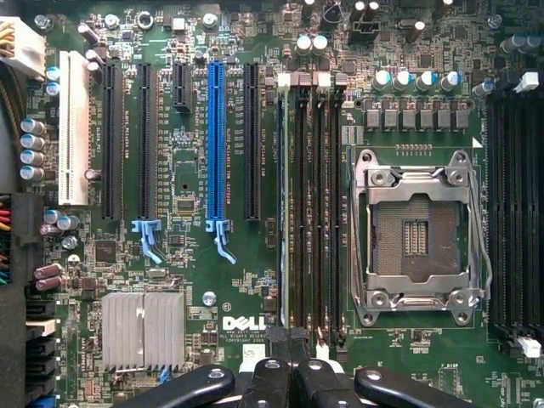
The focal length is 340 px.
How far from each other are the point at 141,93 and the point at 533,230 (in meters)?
0.241

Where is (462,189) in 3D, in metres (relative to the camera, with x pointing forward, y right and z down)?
(0.191, 0.110, -0.011)

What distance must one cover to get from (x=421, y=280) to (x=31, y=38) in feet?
0.862

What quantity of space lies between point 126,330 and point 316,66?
0.617 ft

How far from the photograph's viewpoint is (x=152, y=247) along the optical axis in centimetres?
19.7

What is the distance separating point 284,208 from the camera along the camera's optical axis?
18.3 centimetres

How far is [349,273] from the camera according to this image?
7.69 inches

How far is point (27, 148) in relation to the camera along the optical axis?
0.626 feet

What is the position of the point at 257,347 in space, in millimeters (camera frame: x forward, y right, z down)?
(197, -8, 82)

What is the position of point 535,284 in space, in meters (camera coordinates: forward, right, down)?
(0.195, 0.155, 0.045)

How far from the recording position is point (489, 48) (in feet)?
0.653

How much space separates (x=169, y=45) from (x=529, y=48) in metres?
0.213

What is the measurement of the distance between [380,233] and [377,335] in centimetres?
6.1

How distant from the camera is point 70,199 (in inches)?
7.20

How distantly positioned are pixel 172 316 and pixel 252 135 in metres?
0.112

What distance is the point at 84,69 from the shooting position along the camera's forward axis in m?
0.191

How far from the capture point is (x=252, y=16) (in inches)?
7.86

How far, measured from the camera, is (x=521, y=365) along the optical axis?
19.7 centimetres
